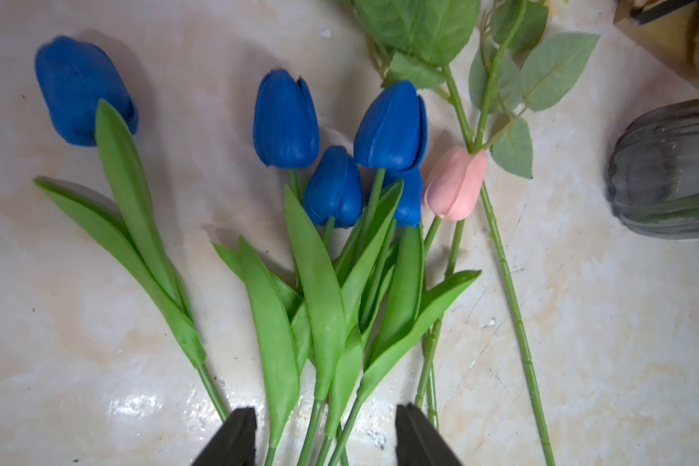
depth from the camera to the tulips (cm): 15.0
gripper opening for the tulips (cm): 3.1
